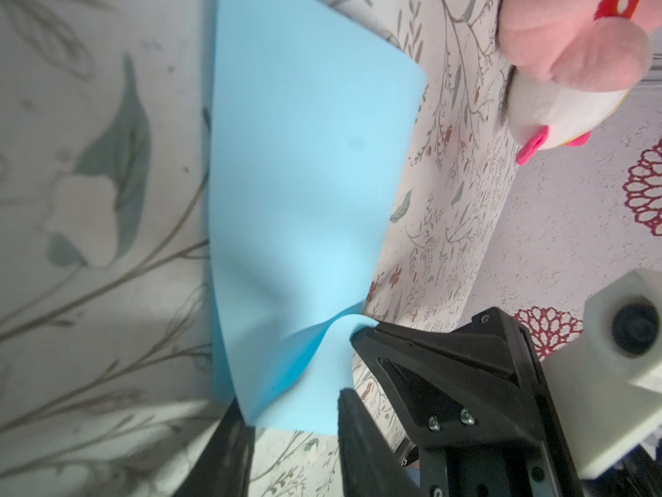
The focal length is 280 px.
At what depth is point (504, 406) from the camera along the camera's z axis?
0.138 meters

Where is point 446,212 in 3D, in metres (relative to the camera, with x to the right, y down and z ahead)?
(0.098, -0.030, 0.257)

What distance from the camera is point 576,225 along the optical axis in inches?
25.24

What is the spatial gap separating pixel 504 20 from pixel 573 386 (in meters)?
0.207

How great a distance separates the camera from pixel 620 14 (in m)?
0.177

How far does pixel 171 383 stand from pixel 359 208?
89 mm

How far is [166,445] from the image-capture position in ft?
0.246

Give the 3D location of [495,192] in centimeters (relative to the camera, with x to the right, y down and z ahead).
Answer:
(25.9, -8.5, 48.0)

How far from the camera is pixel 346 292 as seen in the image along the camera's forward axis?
136 millimetres

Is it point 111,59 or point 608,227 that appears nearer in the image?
point 111,59

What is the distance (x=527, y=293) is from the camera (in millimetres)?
668

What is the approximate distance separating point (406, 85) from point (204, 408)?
0.449ft

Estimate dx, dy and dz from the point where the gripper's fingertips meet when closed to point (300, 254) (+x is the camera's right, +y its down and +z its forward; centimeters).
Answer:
(0.1, -4.8, 0.2)

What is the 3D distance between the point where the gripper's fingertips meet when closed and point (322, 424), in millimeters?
54

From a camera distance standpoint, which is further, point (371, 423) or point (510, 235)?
point (510, 235)

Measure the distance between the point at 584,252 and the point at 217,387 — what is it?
773 mm

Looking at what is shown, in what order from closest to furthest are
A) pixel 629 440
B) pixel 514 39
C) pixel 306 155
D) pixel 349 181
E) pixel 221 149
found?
pixel 221 149 < pixel 306 155 < pixel 349 181 < pixel 629 440 < pixel 514 39

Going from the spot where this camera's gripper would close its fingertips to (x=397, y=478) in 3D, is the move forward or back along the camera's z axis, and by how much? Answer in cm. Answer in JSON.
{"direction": "back", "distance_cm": 3.1}

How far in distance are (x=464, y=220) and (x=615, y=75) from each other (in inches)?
6.73

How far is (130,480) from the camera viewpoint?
2.70 inches

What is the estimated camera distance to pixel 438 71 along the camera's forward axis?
14.9 cm

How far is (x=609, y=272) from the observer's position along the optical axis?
0.614 meters

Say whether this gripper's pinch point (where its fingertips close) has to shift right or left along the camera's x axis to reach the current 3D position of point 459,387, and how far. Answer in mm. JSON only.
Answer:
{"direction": "right", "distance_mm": 71}

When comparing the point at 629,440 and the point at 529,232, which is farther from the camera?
the point at 529,232

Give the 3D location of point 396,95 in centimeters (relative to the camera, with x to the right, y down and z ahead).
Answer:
(2.5, -5.8, 11.6)

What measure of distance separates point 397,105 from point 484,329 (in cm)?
13.7

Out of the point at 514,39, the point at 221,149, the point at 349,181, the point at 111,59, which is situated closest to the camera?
the point at 111,59
